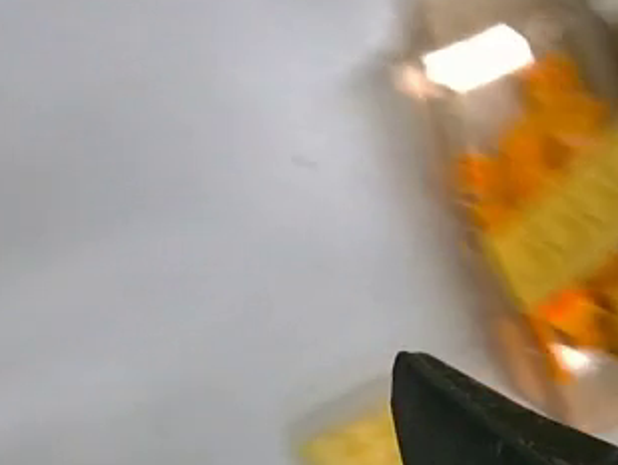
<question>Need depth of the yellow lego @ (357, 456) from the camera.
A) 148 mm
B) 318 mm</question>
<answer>B</answer>
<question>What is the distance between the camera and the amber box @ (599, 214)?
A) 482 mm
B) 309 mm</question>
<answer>B</answer>
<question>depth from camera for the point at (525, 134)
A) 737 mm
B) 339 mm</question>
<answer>B</answer>
